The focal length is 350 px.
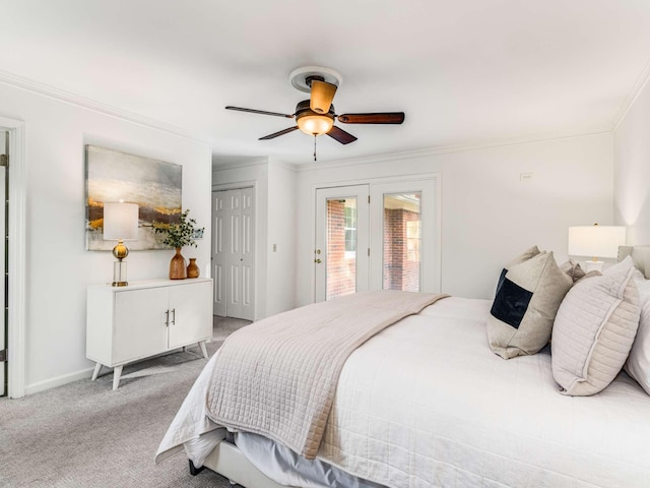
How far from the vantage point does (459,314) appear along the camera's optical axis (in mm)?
2199

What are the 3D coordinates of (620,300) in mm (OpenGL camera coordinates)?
(919, -176, -1096)

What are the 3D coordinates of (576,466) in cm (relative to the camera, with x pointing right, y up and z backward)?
(66, -58, -92)

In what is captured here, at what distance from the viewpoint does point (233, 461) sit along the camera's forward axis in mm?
1588

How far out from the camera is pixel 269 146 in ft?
13.8

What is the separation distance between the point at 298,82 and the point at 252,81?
0.35m

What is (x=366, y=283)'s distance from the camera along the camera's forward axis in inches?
187

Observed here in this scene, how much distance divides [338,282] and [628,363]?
3872 mm

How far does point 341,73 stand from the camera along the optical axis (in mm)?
2365

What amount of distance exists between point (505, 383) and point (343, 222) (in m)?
3.86

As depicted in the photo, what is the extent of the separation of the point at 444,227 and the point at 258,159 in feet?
8.50

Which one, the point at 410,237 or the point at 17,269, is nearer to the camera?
the point at 17,269

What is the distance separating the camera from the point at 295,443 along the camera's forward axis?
1.32m

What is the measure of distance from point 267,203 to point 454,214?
240cm

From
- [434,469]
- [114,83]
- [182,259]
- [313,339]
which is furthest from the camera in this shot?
[182,259]

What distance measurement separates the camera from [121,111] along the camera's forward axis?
305 centimetres

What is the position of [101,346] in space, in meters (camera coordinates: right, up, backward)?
(-1.74, -0.79, -2.73)

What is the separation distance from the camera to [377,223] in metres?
4.64

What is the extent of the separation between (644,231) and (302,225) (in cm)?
379

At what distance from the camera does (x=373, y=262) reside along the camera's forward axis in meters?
4.68

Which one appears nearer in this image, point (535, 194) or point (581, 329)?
point (581, 329)

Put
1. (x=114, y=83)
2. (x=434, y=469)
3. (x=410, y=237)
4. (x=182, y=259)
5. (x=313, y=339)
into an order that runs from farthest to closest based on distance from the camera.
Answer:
(x=410, y=237) → (x=182, y=259) → (x=114, y=83) → (x=313, y=339) → (x=434, y=469)

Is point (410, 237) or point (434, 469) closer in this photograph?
point (434, 469)
